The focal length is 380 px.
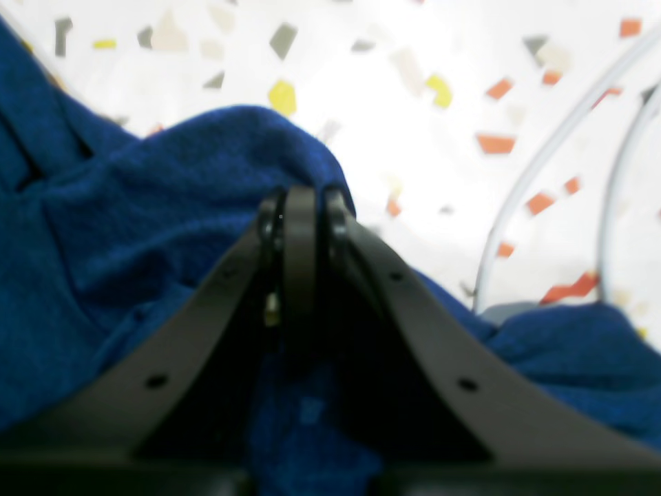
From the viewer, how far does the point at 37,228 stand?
4.97 inches

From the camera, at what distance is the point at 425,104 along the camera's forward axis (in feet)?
0.449

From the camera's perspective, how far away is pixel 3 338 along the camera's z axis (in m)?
0.132

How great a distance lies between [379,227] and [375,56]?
61 millimetres

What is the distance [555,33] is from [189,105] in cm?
13.2

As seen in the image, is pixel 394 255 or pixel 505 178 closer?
pixel 394 255

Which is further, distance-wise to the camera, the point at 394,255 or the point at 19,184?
the point at 19,184

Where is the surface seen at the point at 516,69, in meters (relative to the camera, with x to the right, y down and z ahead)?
(0.064, -0.062, 0.135)

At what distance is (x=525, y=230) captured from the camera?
0.466 ft

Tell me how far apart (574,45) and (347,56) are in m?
0.078

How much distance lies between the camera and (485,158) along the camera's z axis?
13.9 cm

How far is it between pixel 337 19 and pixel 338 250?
0.090 meters

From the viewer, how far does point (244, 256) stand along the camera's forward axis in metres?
0.088

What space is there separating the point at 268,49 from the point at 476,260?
109 mm

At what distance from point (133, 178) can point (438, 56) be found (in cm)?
11.3

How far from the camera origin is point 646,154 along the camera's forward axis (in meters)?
0.138

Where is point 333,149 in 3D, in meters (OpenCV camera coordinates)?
(0.001, -0.036, 0.140)

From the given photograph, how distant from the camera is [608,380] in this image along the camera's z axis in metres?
0.119

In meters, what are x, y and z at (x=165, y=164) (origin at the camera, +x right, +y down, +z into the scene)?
(-0.054, -0.027, 0.121)

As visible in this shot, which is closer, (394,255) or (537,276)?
(394,255)

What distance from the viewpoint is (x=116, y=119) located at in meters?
0.140
